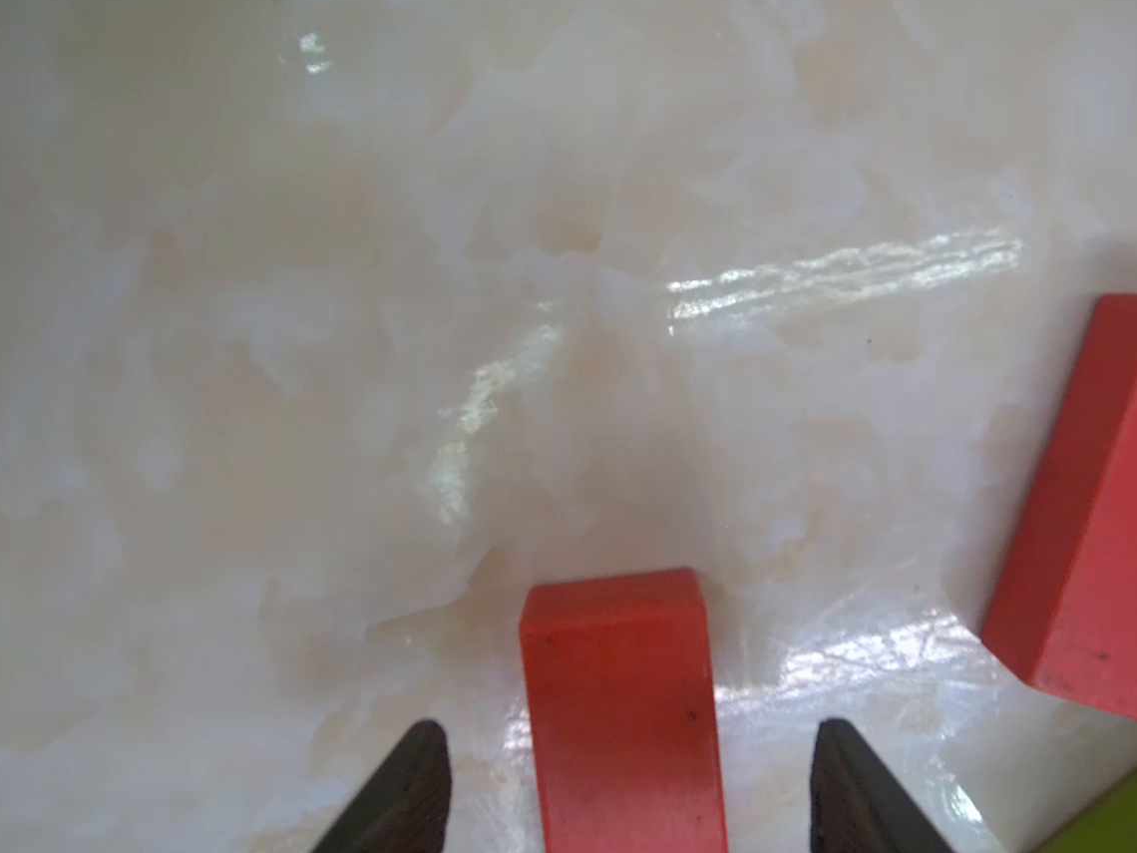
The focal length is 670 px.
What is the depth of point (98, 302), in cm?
11.1
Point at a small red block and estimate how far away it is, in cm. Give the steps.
Position in the image: (624, 771)
Edge pixels: (538, 788), (721, 768)
Apparent span = √((721 - 538)² + (788 - 768)²) = 184 px
True span ≈ 2.9 cm
Distance = focal length · true span / apparent span = 670 · 2.9 / 184 = 10.6 cm
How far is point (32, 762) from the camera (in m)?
0.120
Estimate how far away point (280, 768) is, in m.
0.121
